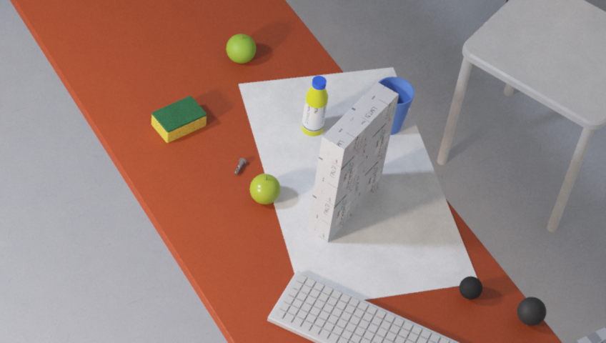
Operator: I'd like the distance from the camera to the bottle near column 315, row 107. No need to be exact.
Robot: 2.9 m
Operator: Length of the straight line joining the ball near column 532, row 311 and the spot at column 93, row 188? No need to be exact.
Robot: 1.6 m
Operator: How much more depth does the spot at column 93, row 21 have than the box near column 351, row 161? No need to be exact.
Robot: 0.5 m
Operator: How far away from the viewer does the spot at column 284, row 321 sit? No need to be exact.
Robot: 2.6 m
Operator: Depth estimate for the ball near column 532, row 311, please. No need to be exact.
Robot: 2.7 m
